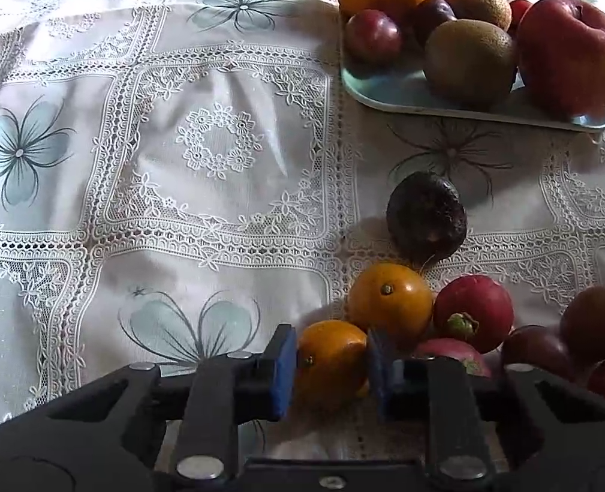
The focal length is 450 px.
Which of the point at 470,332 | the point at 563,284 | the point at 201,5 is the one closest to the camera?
the point at 470,332

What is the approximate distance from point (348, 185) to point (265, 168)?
47 mm

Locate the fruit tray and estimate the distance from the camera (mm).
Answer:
[393,90], 262 mm

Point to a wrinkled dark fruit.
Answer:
(427,216)

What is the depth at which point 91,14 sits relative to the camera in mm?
298

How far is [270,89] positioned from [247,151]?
4.5 cm

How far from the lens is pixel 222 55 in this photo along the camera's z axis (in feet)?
0.869

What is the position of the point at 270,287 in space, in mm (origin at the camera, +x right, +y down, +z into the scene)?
(-15, 20, 213)

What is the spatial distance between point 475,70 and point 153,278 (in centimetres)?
21.0

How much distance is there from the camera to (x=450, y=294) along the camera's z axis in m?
0.190

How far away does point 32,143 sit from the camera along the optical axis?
0.242 metres

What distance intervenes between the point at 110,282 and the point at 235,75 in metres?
0.144

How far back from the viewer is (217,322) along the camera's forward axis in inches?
7.55

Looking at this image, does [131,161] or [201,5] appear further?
[201,5]

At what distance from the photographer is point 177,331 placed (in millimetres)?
183

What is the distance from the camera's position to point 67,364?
0.174 meters

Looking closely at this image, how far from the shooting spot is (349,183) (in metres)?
0.250

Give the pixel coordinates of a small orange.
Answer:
(330,363)

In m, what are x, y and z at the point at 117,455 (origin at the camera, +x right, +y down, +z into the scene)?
(-0.030, 0.033, 0.062)

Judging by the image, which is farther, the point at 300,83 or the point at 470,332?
the point at 300,83
